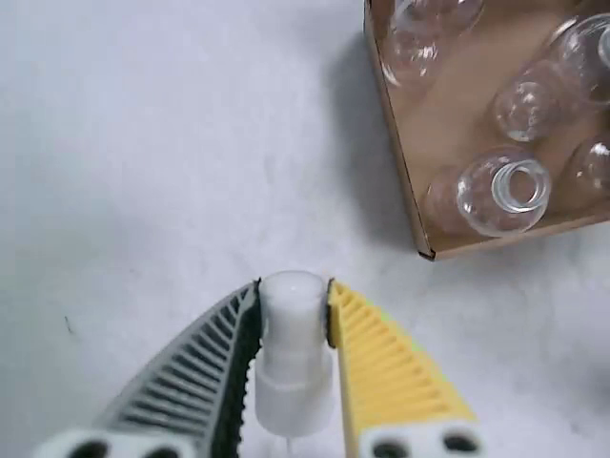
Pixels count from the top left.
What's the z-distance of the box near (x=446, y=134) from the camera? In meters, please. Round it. Depth: 0.28 m.
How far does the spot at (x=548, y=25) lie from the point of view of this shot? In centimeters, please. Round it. Close to 27 cm.
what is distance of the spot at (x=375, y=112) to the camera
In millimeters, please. Around 278 mm.
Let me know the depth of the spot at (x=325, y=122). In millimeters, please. The camera is 281 mm from the spot at (x=325, y=122).
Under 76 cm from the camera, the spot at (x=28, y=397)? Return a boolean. True
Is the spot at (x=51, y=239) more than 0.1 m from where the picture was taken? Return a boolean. True
